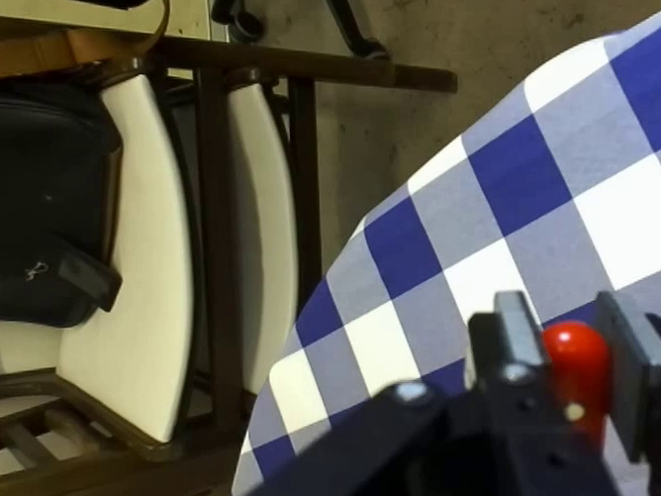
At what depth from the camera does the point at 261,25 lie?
161.4 centimetres

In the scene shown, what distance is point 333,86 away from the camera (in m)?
1.456

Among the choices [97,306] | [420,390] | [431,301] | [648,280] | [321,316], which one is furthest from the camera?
[97,306]

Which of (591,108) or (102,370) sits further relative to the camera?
(102,370)

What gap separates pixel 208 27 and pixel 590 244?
4.640ft

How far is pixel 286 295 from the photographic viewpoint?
964 millimetres

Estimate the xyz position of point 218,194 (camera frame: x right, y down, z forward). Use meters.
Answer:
(-0.141, -0.068, 0.959)

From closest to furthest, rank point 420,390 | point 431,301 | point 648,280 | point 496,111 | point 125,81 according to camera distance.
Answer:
point 420,390 < point 648,280 < point 496,111 < point 431,301 < point 125,81

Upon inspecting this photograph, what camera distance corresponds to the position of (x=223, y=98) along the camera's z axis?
956mm

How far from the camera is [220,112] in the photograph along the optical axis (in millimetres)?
956

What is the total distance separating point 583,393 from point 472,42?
45.00 inches

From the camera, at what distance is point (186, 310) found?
0.843 metres

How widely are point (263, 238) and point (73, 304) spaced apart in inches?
9.63

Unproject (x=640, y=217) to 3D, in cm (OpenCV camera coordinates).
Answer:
(12.9, -1.3, 28.9)

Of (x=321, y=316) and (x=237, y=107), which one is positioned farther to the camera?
(x=237, y=107)

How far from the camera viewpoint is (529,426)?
10.4 centimetres

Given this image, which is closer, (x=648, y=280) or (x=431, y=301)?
(x=648, y=280)

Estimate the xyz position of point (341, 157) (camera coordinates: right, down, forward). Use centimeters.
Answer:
(2.5, -18.0, 146.7)

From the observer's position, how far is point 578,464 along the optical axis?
0.093 metres

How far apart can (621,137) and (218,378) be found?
73.5 centimetres

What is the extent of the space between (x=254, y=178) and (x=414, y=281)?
61.8 cm

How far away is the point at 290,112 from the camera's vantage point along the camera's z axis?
1.077m

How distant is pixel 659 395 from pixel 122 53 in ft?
2.598
